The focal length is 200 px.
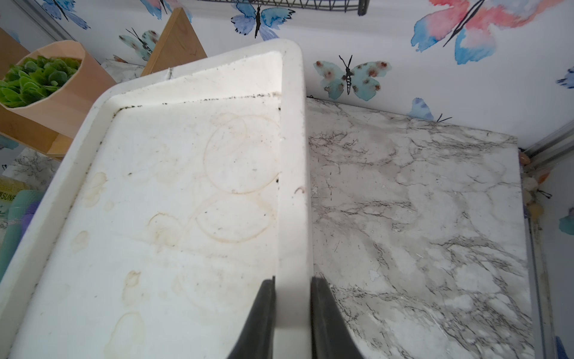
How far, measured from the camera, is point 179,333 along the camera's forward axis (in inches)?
4.41

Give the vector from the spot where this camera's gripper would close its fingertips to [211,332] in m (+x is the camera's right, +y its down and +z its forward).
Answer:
(-0.046, 0.027, 0.014)

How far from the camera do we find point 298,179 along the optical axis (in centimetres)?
9.9

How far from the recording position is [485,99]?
347 mm

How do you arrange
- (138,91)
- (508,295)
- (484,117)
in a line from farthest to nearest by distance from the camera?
(484,117)
(508,295)
(138,91)

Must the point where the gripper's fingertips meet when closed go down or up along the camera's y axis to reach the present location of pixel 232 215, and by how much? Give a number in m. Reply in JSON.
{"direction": "up", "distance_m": 0.029}

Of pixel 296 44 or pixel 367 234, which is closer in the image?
pixel 296 44

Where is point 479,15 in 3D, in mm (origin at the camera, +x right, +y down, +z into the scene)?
(256, -203, 268)

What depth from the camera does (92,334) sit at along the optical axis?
123 millimetres

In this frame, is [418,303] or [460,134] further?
[460,134]

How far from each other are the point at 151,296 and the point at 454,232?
41.1cm

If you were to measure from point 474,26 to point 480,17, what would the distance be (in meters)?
0.01

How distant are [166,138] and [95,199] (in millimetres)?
71

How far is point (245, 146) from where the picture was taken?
0.15m

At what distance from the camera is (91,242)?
0.15m

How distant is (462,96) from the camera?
35.8 centimetres

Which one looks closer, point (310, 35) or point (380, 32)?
point (380, 32)

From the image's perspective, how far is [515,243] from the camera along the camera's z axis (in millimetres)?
311

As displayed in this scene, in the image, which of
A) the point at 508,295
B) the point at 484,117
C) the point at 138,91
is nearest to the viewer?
the point at 138,91

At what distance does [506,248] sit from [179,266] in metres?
0.45

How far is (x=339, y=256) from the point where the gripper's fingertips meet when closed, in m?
0.27

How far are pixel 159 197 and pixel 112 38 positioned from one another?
0.67 m

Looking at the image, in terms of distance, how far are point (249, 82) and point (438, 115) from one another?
417mm

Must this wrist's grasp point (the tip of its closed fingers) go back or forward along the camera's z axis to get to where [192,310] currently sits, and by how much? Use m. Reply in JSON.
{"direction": "forward", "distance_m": 0.020}

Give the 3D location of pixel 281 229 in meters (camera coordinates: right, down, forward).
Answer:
(-0.003, 0.022, 0.093)

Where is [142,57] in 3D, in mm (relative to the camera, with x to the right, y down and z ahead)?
(-409, -317, 568)

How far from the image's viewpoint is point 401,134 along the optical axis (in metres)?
0.41
